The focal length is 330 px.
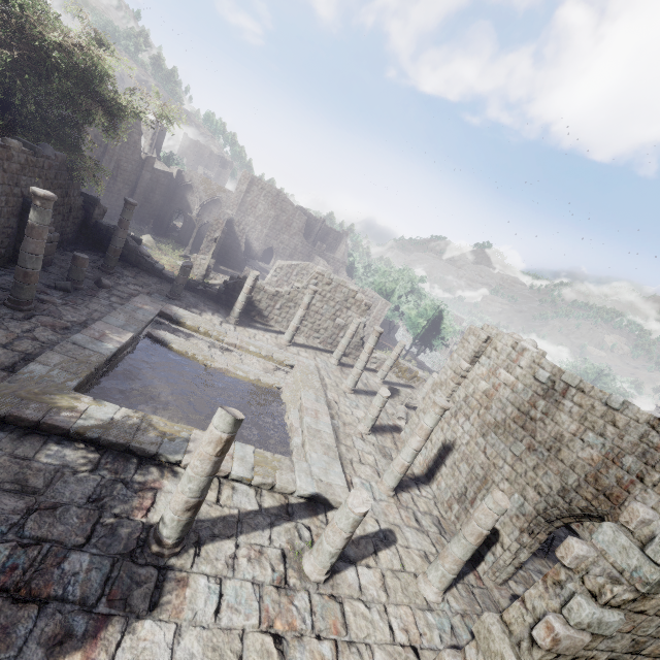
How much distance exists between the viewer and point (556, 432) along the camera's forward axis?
1034 cm

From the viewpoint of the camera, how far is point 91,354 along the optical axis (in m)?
10.2

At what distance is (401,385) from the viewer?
985 inches

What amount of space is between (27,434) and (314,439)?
7.93 meters

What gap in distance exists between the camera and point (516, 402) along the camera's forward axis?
1195 centimetres

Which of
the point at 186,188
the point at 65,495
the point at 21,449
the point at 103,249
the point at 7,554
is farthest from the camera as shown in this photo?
the point at 186,188

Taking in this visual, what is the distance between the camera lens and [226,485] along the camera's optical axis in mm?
8672

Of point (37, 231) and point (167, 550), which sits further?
point (37, 231)

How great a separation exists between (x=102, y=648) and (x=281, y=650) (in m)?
2.94

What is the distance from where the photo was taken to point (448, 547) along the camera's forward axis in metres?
8.55

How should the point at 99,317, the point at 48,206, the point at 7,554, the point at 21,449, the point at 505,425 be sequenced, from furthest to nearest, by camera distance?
the point at 99,317 → the point at 505,425 → the point at 48,206 → the point at 21,449 → the point at 7,554

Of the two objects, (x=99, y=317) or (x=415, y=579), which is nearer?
(x=415, y=579)

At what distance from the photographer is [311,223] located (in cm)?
6056

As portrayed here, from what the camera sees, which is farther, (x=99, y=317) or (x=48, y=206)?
(x=99, y=317)

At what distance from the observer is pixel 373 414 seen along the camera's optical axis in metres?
14.8

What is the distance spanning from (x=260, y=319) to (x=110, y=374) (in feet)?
39.6

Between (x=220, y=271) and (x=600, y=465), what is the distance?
36567 millimetres

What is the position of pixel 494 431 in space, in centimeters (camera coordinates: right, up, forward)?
(611, -377, 1225)

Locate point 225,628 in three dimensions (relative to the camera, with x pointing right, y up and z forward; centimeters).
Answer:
(-187, -532, 588)

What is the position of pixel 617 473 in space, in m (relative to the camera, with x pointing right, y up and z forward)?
(7.46, -3.74, 8.57)

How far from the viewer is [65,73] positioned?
12.9 metres

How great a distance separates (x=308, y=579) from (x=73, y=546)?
4756 millimetres

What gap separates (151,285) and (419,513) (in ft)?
57.7
